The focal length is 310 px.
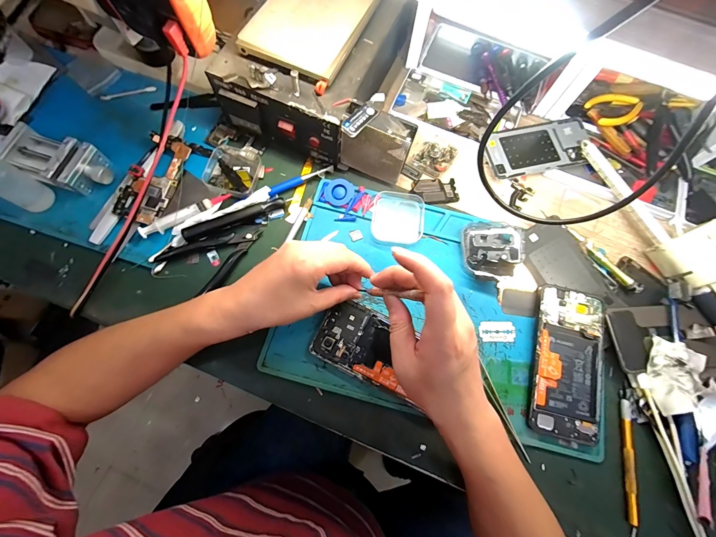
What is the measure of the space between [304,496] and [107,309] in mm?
330

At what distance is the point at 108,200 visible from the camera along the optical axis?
381 millimetres

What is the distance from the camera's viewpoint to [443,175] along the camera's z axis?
42.3 cm

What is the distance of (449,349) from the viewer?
8.61 inches

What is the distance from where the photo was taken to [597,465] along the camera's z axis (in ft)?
1.05

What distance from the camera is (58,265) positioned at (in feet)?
1.17

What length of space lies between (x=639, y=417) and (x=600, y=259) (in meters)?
0.18

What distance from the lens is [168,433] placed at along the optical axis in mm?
988

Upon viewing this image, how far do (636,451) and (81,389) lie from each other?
1.812 feet

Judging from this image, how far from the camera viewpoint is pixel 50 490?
256mm

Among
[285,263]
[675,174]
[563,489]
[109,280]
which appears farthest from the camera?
[675,174]

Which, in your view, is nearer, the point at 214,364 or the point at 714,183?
the point at 214,364

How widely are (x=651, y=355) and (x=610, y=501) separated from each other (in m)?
0.16

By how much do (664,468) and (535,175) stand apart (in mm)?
363

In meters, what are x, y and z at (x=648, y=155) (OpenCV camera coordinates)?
(0.385, -0.150, 0.405)

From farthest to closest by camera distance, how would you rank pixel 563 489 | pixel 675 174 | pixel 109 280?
pixel 675 174 → pixel 109 280 → pixel 563 489

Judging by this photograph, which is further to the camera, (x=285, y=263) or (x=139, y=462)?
(x=139, y=462)

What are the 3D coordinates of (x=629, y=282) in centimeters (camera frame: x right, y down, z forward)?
(33.1, 1.7, 37.4)

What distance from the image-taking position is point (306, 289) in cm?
28.5

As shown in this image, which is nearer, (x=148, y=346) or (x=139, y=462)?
(x=148, y=346)

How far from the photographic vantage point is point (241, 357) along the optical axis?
1.094 ft

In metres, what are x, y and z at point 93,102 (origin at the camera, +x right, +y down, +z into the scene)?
(-0.370, -0.231, 0.427)

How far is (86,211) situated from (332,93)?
0.34m
